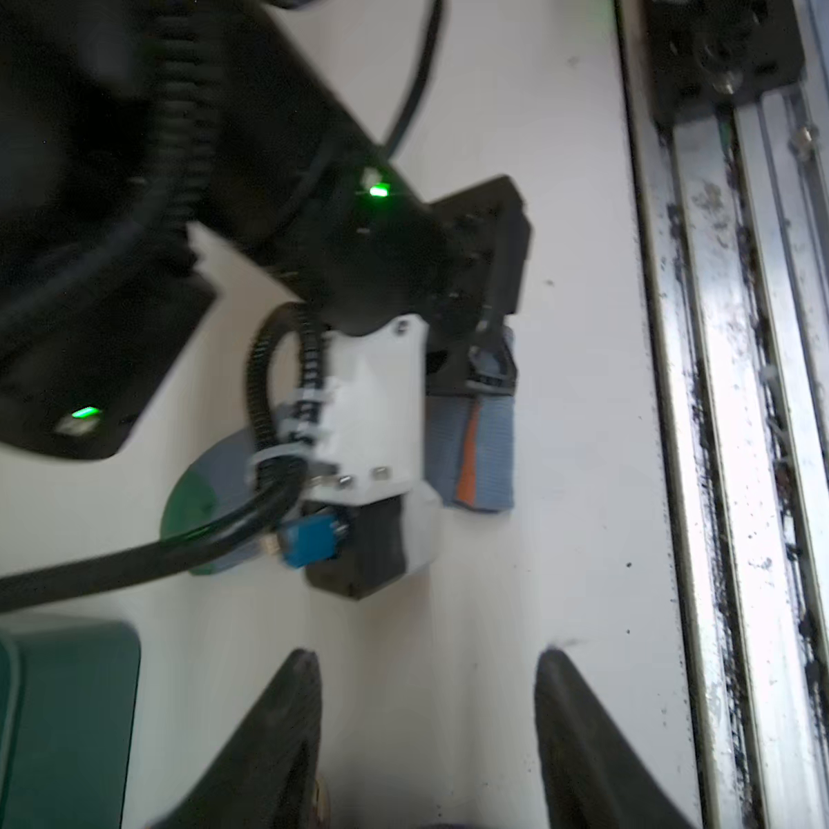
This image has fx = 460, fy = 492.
Q1. The gripper needs to line up with the green divided tray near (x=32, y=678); what side-to-side move does that take?
A1. left 22.7 centimetres

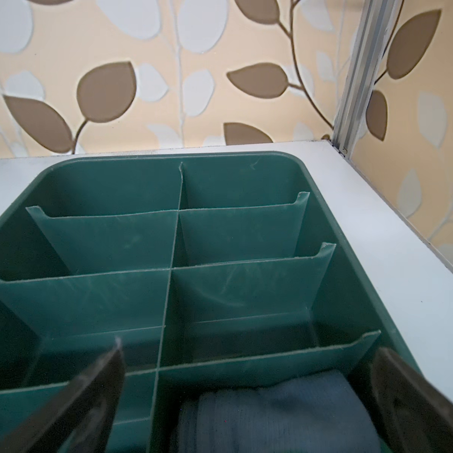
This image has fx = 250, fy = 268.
Q2. The gripper needs to line up with the green compartment tray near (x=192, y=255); what side-to-side move does that take?
A2. left 4.9 centimetres

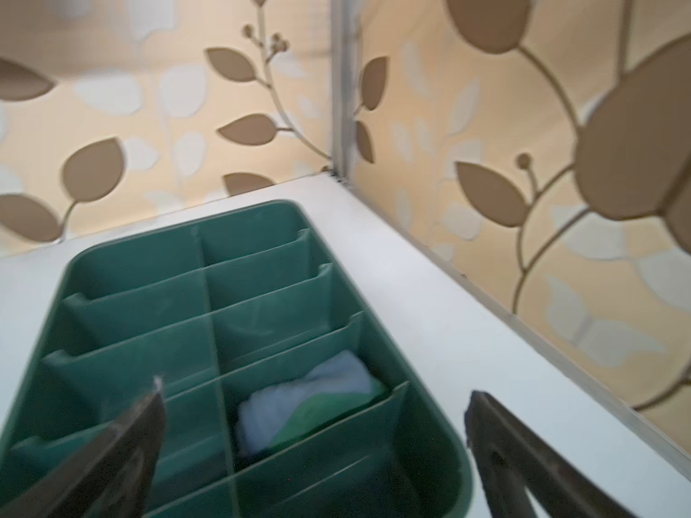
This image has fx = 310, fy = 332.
Q3. The gripper needs to line up with the green compartment tray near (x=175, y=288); what side-to-side move does that take?
A3. left 13.2 centimetres

